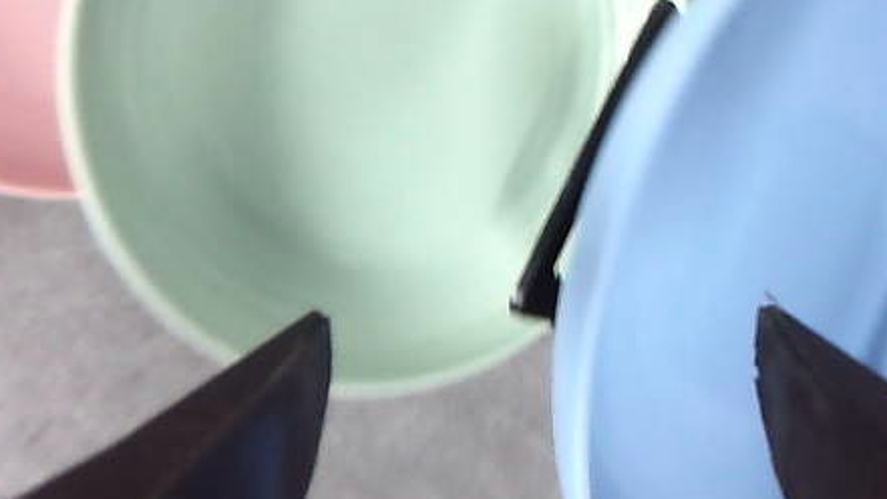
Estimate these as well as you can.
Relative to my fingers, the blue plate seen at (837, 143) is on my right.
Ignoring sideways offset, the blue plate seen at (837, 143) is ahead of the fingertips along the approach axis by 13 centimetres.
